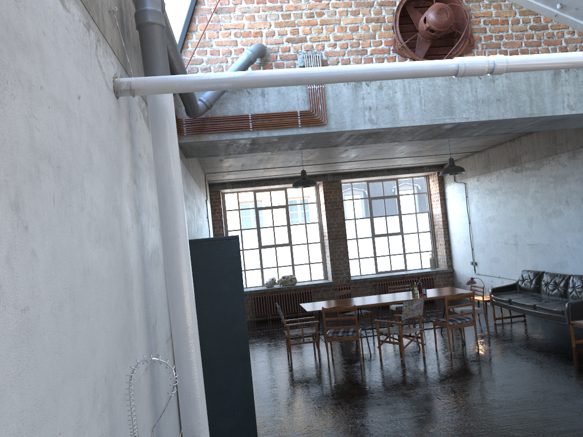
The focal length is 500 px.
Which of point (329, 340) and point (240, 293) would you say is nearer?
point (240, 293)

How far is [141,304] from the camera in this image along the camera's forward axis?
9.26ft

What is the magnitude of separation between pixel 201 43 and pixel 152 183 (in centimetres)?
296

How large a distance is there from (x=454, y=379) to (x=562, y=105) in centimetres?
393

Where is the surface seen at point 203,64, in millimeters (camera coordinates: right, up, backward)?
(-1044, 1828, -5993)

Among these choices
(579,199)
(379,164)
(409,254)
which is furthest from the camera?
(409,254)

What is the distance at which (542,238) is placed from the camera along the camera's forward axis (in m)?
10.4

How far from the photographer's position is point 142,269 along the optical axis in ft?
9.62

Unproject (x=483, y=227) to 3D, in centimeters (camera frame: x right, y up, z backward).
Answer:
(485, -24, -1278)

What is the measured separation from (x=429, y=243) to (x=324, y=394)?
9.53m

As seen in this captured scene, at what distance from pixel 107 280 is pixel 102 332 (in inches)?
9.5

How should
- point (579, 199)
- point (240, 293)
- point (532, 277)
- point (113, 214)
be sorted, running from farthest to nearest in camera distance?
1. point (532, 277)
2. point (579, 199)
3. point (240, 293)
4. point (113, 214)

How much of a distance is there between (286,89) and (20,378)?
5169 mm

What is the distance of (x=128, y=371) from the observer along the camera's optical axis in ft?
7.76

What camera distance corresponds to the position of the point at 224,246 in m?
5.29

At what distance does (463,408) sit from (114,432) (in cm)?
501

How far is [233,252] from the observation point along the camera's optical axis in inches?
209

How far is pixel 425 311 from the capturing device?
12793 millimetres

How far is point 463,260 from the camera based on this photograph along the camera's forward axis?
14028 millimetres

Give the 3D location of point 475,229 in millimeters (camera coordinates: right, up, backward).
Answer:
(4802, -290, -13206)

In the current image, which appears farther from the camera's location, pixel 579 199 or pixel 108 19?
pixel 579 199

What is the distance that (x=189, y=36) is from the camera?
5990 millimetres

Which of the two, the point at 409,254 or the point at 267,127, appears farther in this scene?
the point at 409,254
